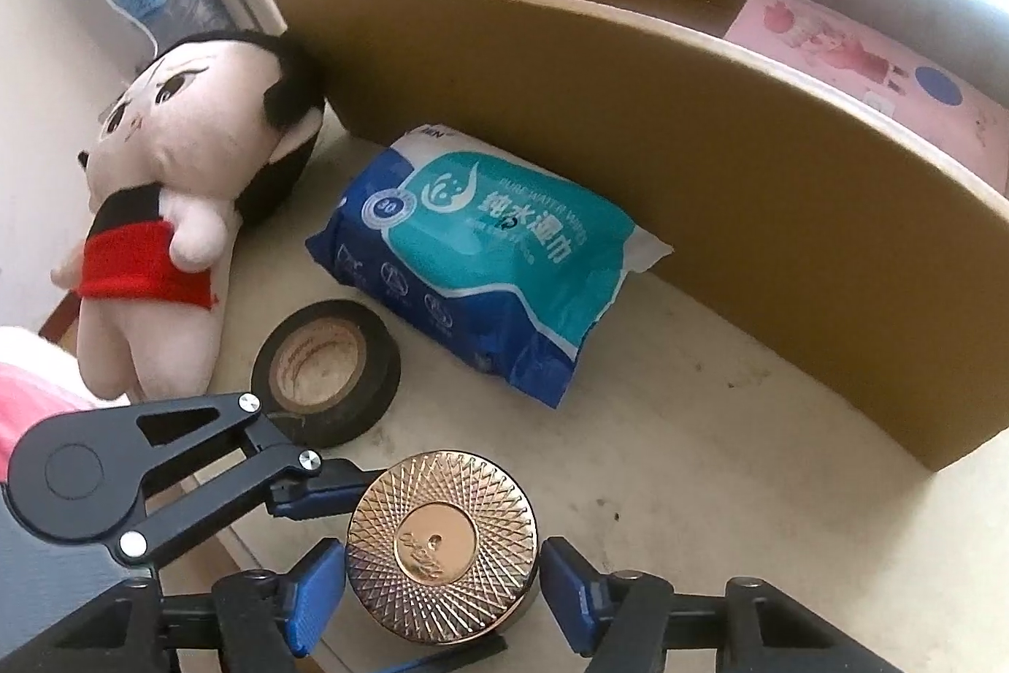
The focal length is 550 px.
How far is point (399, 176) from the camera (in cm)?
18.4
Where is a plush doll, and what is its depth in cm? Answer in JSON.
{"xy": [206, 142], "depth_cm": 19.9}
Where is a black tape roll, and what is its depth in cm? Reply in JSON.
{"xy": [324, 379], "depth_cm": 21.2}
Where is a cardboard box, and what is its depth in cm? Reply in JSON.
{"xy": [815, 221], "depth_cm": 12.6}
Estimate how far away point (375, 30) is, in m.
0.186
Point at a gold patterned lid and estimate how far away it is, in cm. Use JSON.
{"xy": [442, 538], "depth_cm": 13.0}
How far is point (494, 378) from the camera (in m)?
0.204
